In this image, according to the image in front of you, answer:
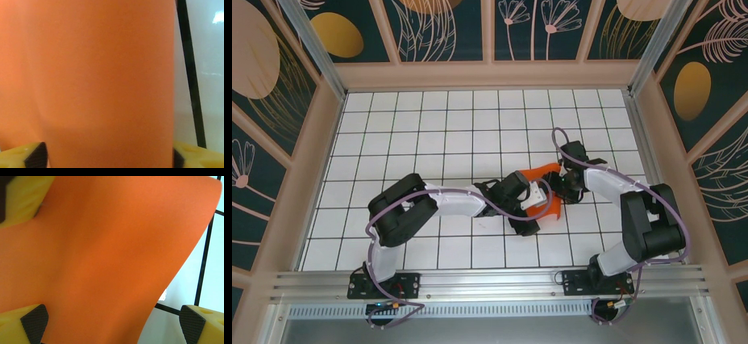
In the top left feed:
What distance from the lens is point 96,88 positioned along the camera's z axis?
0.063m

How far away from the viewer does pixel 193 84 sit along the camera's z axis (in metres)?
0.086

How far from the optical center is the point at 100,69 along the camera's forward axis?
0.061m

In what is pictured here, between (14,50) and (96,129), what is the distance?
7.4 centimetres

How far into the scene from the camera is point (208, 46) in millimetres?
80

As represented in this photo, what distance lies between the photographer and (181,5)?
0.252ft

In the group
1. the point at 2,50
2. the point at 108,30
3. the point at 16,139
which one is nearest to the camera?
the point at 108,30

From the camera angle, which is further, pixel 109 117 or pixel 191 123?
pixel 191 123

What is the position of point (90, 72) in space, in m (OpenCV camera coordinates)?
(-0.007, -0.004, 0.062)

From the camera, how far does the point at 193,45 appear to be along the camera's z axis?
3.19 inches

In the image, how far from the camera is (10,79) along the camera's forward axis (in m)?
0.113

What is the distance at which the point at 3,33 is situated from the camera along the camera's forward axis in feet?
0.335

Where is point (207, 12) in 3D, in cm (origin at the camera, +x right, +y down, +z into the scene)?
(3.8, -2.9, 7.6)

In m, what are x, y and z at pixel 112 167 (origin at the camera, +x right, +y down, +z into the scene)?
(0.000, 0.032, 0.069)

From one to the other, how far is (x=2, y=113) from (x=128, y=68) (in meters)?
0.110

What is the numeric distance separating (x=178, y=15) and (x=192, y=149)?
0.057 m

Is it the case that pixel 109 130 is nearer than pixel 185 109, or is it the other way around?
pixel 109 130

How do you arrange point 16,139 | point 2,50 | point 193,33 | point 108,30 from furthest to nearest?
1. point 16,139
2. point 2,50
3. point 193,33
4. point 108,30

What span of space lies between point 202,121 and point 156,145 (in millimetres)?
35

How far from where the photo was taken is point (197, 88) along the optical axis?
0.086 metres

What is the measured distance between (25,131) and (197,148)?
0.354 ft

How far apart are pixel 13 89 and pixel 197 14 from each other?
112 millimetres
